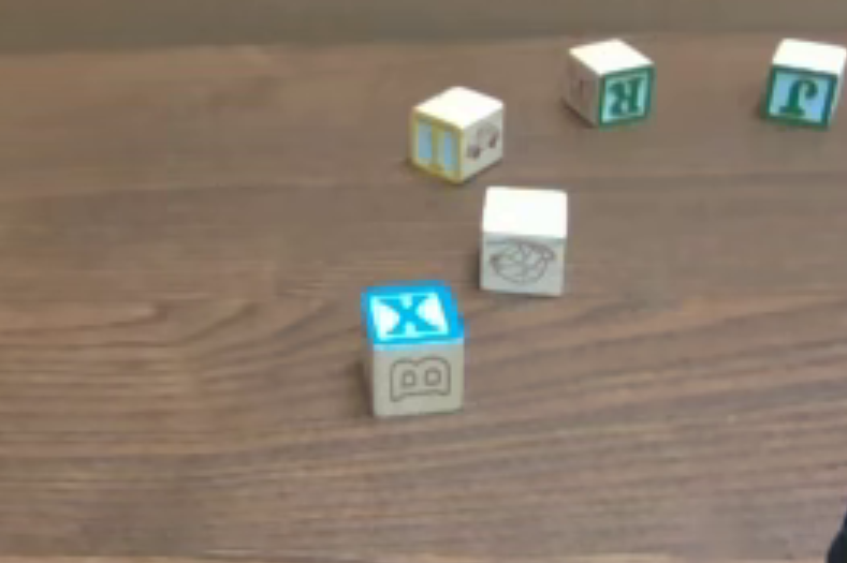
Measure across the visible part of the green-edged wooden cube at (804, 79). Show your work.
Actual size ~ 3.9 cm
Opposite edges: (796, 124), (812, 42)
Size in the image = sqrt((812 - 796)**2 + (124 - 42)**2) = 84 px
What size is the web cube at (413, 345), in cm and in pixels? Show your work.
Actual size ~ 4.2 cm
Opposite edges: (411, 285), (416, 413)
Size in the image = sqrt((416 - 411)**2 + (413 - 285)**2) = 128 px
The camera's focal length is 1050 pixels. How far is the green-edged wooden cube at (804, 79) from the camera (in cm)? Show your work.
Distance from the camera = focal length * actual size / size in the image = 1050 * 3.9 / 84 = 48.8 cm
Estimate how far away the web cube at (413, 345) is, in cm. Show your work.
Distance from the camera = focal length * actual size / size in the image = 1050 * 4.2 / 128 = 34.5 cm
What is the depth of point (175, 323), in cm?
40.0
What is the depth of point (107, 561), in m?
0.304
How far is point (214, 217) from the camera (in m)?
0.466
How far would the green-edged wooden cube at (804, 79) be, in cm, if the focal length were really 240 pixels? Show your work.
Distance from the camera = focal length * actual size / size in the image = 240 * 3.9 / 84 = 11.1 cm
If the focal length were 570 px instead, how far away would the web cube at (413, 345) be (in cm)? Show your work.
Distance from the camera = focal length * actual size / size in the image = 570 * 4.2 / 128 = 18.7 cm
